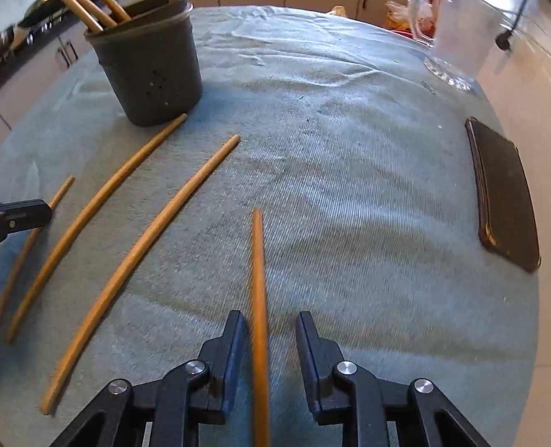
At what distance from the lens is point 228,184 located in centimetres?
16.0

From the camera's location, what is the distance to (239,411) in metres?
0.10

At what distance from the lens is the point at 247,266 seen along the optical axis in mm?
135

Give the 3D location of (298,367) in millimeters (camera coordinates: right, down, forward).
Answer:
(12, 70, 111)

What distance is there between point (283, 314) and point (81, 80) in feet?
1.36

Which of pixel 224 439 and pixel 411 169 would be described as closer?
pixel 224 439

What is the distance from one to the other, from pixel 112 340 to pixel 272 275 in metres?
0.10

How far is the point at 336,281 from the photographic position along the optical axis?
132mm

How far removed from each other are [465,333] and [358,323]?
77mm

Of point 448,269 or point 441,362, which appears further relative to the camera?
point 448,269

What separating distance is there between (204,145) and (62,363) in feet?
0.58

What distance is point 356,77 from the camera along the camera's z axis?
8.85 inches

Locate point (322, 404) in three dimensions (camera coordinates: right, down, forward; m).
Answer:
(0.015, 0.053, 0.062)

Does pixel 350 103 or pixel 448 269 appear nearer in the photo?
pixel 448 269

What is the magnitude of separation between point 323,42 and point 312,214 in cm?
26.1

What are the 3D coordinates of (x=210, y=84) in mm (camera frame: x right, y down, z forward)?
(-60, -134, 214)

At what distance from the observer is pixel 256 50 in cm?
24.8

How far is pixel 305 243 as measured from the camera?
142 millimetres

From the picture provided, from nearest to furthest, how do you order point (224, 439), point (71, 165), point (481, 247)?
point (224, 439), point (481, 247), point (71, 165)

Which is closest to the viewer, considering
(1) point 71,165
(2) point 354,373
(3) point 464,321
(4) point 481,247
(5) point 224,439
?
(2) point 354,373

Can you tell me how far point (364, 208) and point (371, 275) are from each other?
43 millimetres

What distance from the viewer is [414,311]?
0.12 meters

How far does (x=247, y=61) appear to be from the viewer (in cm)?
23.5
